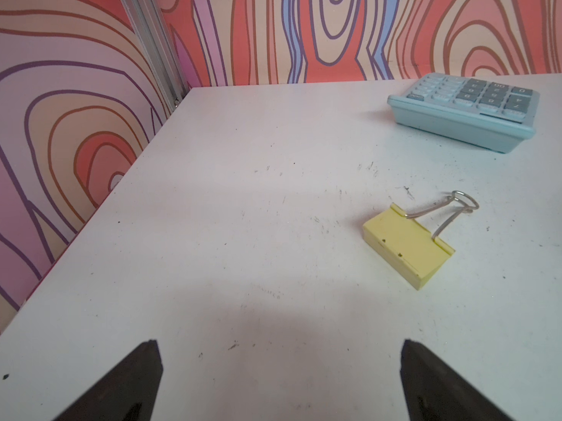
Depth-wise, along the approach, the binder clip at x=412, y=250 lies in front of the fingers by 8 cm.
